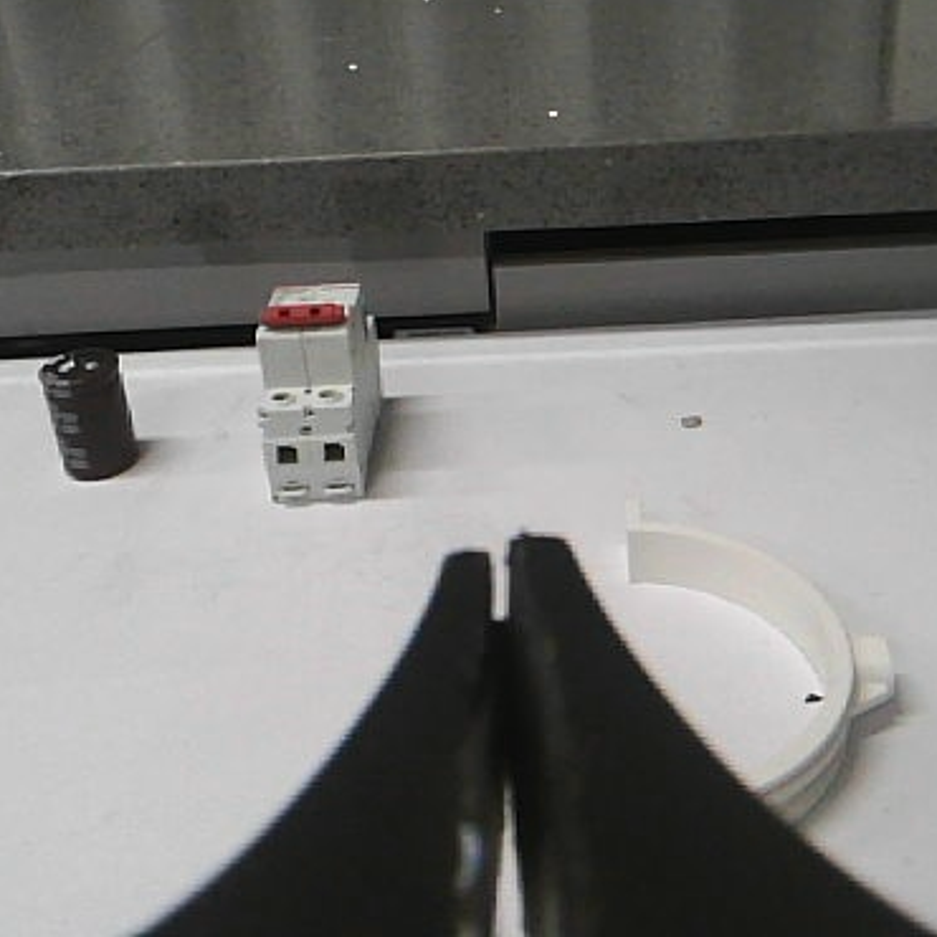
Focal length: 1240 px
### What's the approach distance from the fingertips to the black cylinder (millimetres)?
Approx. 347 millimetres.

### Please say if the black cylinder is on the left or right of the tool.
left

